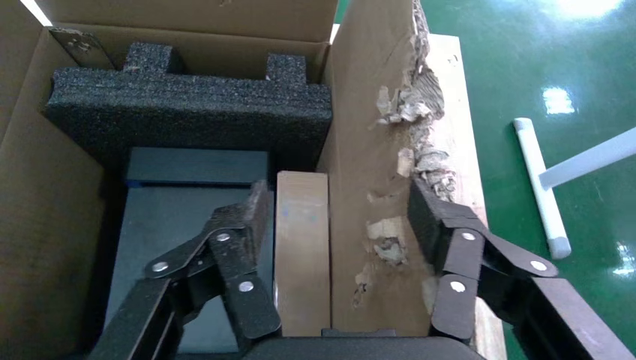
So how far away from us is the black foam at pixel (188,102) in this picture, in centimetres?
31.3 cm
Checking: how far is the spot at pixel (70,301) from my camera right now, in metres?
0.343 m
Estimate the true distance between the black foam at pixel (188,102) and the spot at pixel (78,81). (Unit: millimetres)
102 mm
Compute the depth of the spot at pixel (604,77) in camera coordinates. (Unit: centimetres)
161.6 cm
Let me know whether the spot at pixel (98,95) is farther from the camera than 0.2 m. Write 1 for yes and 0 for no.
1
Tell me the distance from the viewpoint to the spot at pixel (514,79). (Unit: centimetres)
152.2 cm
